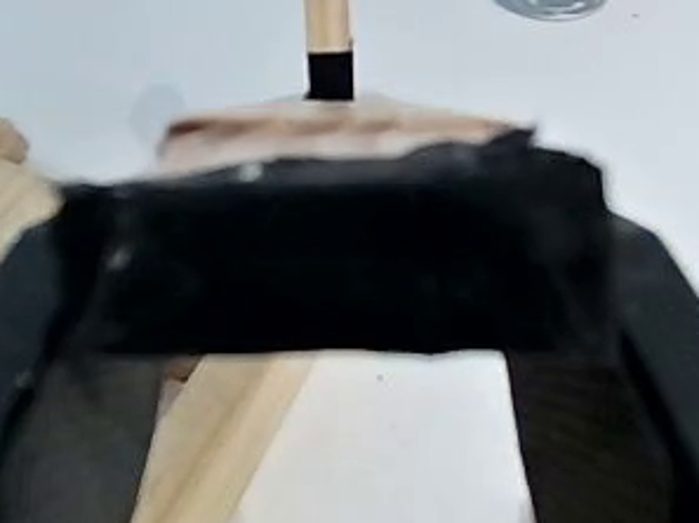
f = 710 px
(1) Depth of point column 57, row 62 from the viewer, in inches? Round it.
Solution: approximately 12 inches
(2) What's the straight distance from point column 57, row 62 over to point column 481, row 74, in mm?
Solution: approximately 190 millimeters
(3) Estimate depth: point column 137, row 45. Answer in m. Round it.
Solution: approximately 0.32 meters
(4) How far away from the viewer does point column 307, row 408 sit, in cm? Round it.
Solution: approximately 21 centimeters
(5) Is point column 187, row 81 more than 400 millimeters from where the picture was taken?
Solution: no
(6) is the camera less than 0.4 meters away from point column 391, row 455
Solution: yes
